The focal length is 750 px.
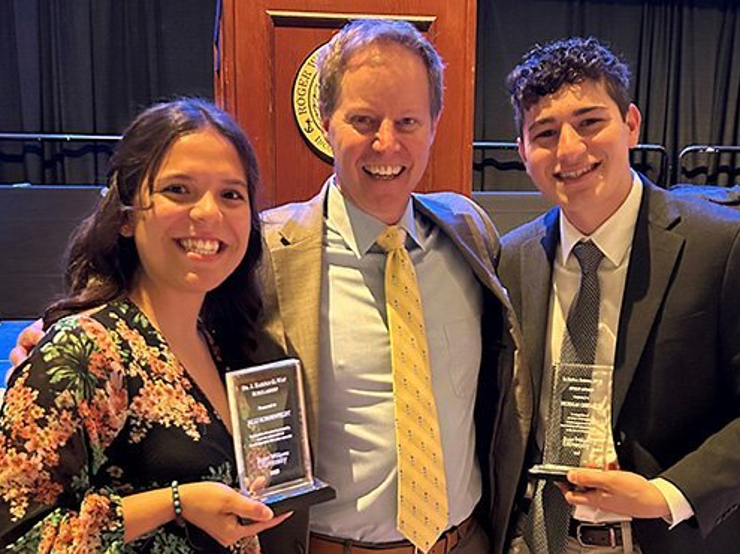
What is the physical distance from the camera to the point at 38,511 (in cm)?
88

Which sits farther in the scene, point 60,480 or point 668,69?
point 668,69

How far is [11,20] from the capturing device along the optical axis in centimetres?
688

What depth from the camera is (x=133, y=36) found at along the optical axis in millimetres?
7083

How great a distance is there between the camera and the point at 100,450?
92cm

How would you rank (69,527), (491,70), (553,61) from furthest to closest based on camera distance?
(491,70)
(553,61)
(69,527)

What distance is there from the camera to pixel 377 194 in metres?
1.27

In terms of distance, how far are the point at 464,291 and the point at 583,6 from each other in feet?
24.7

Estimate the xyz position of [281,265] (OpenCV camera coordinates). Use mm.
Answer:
(-148, -20, 1272)

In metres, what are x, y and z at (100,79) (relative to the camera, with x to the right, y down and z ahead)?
(-2.51, -1.84, 7.12)

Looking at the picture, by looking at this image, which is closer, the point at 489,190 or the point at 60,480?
the point at 60,480

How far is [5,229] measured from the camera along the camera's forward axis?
224 inches

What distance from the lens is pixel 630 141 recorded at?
127cm

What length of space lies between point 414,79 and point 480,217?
0.36 metres

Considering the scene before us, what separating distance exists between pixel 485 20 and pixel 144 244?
7385 millimetres

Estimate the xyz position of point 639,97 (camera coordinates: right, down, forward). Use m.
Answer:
(3.00, -2.00, 8.29)

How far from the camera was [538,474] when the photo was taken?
1118mm

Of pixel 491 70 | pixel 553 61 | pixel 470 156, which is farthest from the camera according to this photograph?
pixel 491 70

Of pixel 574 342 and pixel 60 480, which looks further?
pixel 574 342

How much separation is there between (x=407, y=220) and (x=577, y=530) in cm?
60

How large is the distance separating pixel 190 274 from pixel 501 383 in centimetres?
60

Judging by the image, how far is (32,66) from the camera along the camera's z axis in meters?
6.90

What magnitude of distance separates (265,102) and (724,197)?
544 cm
